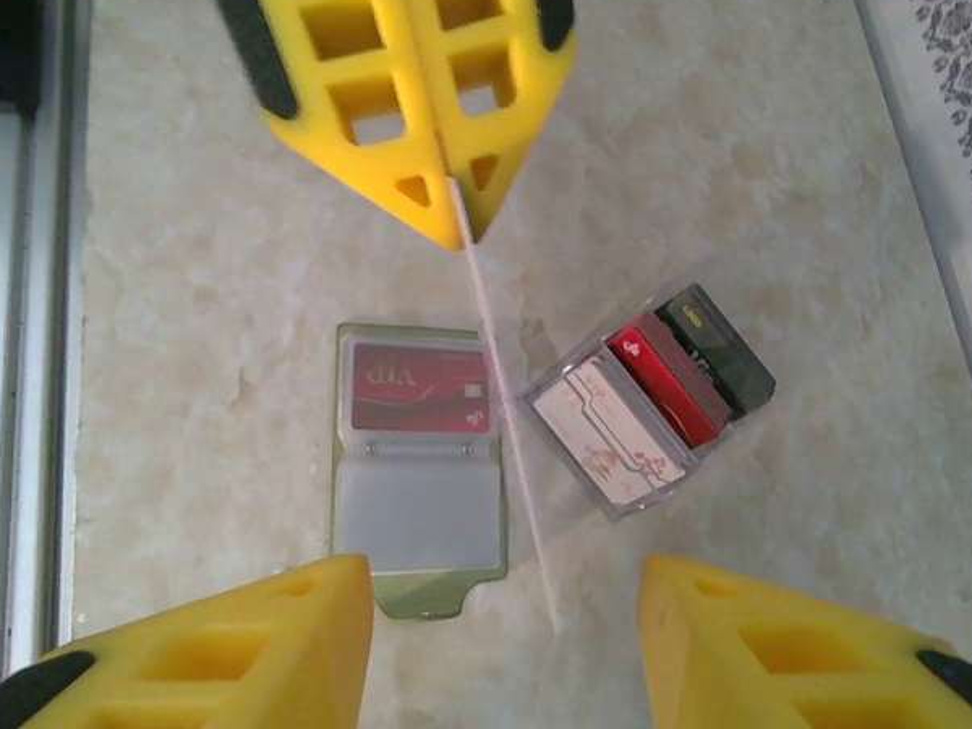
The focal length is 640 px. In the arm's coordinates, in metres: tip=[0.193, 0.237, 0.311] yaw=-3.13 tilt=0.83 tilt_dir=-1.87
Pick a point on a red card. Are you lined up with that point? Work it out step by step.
Red card: at (409, 387)
Where the gripper would land if lowered vertically: (334, 568)
Gap right in the picture ≈ 0.035 m
Gap up in the picture ≈ 0.106 m
Picture right, in the arm's axes = (cos(yaw), sin(yaw)) = (cos(-3.13), sin(-3.13)) = (-1.000, -0.012)
Picture up, in the arm's axes = (-sin(yaw), cos(yaw)) = (0.012, -1.000)
Move = gap right × picture right + gap up × picture up = 0.035 × (-1.000, -0.012) + 0.106 × (0.012, -1.000) = (-0.034, -0.106) m
New position = tip + move = (0.193, 0.237) + (-0.034, -0.106) = (0.159, 0.131) m
Distance to move = √((-0.034)² + (-0.106)²) = 0.111 m
Lined up (within 0.02 m)? 0.111 ≥ 0.02, so no
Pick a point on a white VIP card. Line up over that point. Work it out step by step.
White VIP card: at (598, 420)
Where the gripper would land if lowered vertically: (334, 568)
Gap right in the picture ≈ 0.151 m
Gap up in the picture ≈ 0.088 m
Picture right, in the arm's axes = (cos(yaw), sin(yaw)) = (cos(-3.13), sin(-3.13)) = (-1.000, -0.012)
Picture up, in the arm's axes = (-sin(yaw), cos(yaw)) = (0.012, -1.000)
Move = gap right × picture right + gap up × picture up = 0.151 × (-1.000, -0.012) + 0.088 × (0.012, -1.000) = (-0.150, -0.090) m
New position = tip + move = (0.193, 0.237) + (-0.150, -0.090) = (0.043, 0.147) m
Distance to move = √((-0.150)² + (-0.090)²) = 0.175 m
Lined up to begin with (within 0.02 m)? 0.175 ≥ 0.02, so no
